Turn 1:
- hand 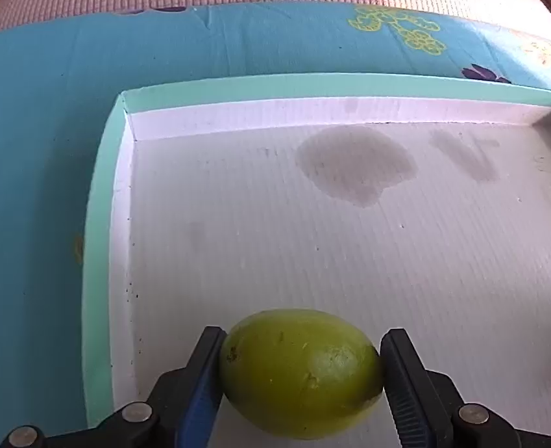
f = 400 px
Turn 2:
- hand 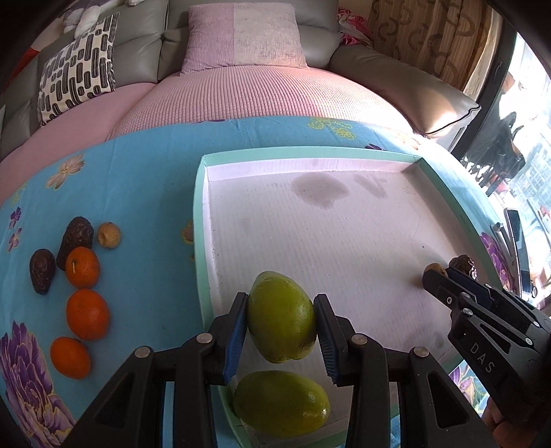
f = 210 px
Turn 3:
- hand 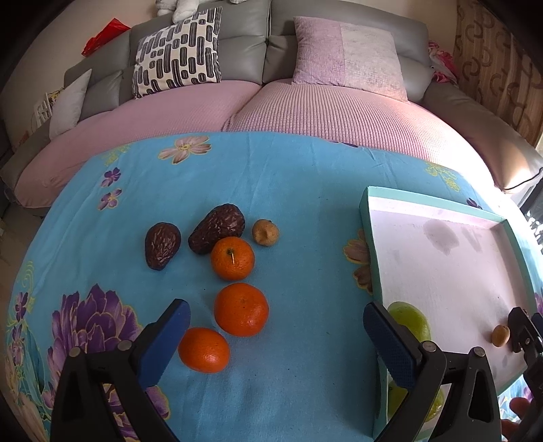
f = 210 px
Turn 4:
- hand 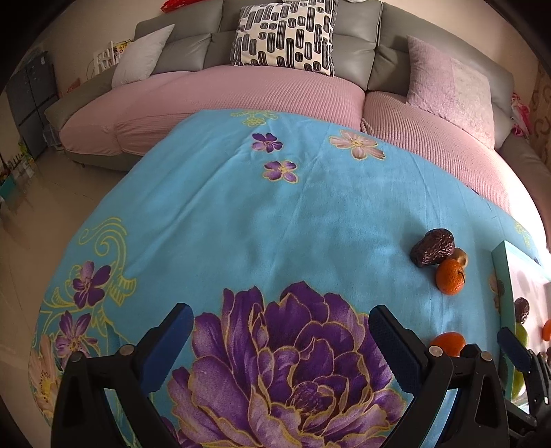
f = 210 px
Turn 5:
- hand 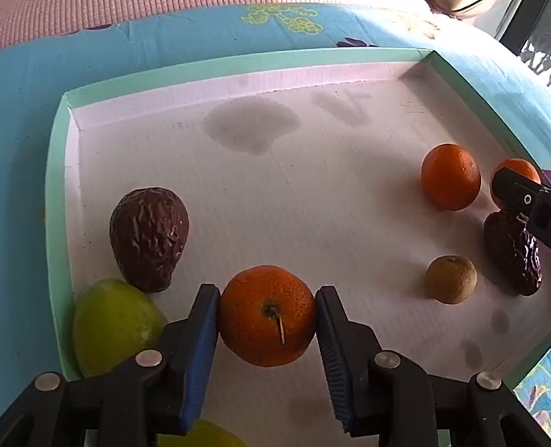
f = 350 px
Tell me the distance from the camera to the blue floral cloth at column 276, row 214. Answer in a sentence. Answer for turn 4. The blue floral cloth at column 276, row 214 has a depth from the camera of 199 millimetres.
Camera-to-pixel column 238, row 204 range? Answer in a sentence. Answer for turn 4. From the lens, pixel column 238, row 204 is about 202 millimetres away.
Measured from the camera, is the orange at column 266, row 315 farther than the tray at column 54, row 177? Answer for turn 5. no
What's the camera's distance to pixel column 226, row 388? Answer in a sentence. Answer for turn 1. Pixel column 226, row 388 lies at roughly 101 millimetres from the camera.
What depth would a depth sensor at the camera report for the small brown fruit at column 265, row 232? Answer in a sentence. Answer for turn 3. Along the camera's viewing axis, the small brown fruit at column 265, row 232 is 179 millimetres out.
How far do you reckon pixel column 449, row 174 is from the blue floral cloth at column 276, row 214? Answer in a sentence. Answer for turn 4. The segment joining pixel column 449, row 174 and the blue floral cloth at column 276, row 214 has a length of 333 millimetres.
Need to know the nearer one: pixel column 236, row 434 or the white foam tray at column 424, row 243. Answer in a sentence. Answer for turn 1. Between pixel column 236, row 434 and the white foam tray at column 424, row 243, the one closer to the camera is pixel column 236, row 434.
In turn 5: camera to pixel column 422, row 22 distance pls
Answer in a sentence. The camera's distance to pixel column 422, row 22 comes out to 351 millimetres.
